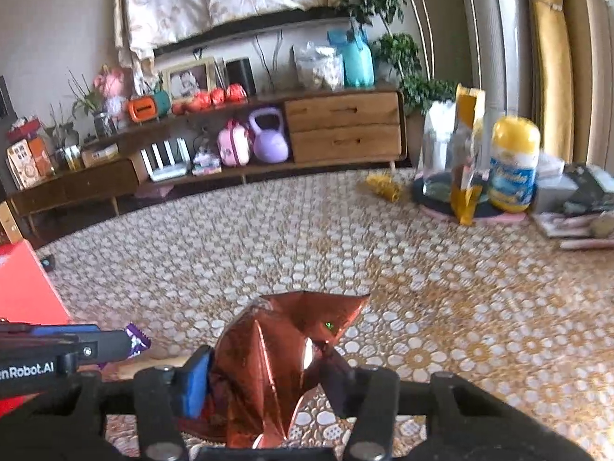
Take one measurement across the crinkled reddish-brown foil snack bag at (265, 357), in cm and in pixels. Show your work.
Real span ≈ 4.0 cm
Edges: (223, 332), (314, 386)
Apparent span = √((314 - 223)² + (386 - 332)²) = 106 px
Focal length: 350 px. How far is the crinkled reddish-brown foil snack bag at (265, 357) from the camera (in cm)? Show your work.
Distance from the camera = focal length × real span / apparent span = 350 × 4.0 / 106 = 13.2 cm
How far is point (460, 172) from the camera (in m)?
0.328
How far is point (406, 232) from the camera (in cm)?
35.2
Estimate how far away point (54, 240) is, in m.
1.840
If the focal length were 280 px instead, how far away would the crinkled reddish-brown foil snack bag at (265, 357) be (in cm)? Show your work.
Distance from the camera = focal length × real span / apparent span = 280 × 4.0 / 106 = 10.6 cm
